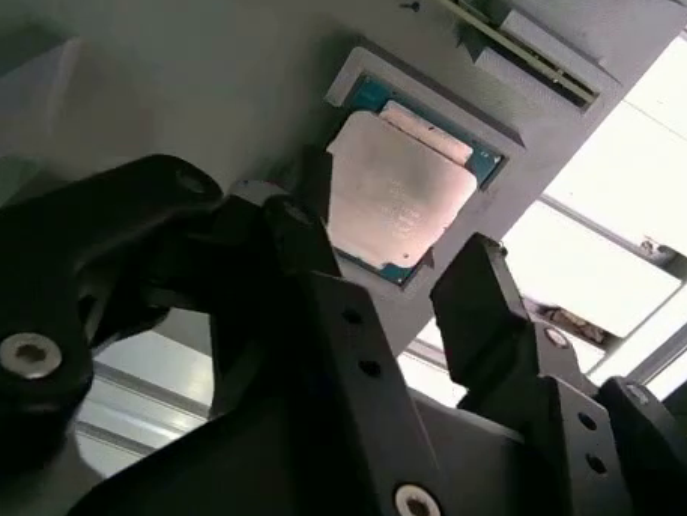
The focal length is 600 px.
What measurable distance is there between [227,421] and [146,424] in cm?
21.5

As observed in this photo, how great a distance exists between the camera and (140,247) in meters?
0.097

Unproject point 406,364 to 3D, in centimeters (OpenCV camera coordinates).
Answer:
(2.5, 4.3, 23.9)

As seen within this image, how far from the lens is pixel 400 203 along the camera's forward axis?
0.175 metres

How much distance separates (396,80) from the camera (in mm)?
159

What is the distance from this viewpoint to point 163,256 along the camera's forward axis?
0.341 ft

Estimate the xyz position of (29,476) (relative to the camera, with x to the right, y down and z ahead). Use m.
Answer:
(-0.033, 0.023, 0.063)

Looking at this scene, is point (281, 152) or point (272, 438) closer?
point (272, 438)

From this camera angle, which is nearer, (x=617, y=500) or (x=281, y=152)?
(x=617, y=500)

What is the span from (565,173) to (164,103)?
0.127 m

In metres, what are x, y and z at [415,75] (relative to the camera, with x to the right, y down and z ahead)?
(0.020, -0.050, 0.163)

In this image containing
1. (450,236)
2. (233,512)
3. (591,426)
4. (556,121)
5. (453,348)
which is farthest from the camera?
(450,236)

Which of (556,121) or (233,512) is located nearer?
(233,512)

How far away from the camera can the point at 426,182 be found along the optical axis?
17.1cm

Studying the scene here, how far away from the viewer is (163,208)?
100 millimetres

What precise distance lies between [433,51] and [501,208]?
55 mm

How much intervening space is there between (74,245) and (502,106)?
0.129 m

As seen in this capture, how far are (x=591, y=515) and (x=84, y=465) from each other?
6.2 cm

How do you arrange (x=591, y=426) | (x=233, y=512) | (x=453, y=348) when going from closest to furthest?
(x=233, y=512), (x=591, y=426), (x=453, y=348)

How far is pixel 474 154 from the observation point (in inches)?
6.68

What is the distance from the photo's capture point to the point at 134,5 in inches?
6.43

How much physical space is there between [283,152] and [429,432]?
120 mm

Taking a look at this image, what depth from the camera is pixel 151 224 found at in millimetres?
96
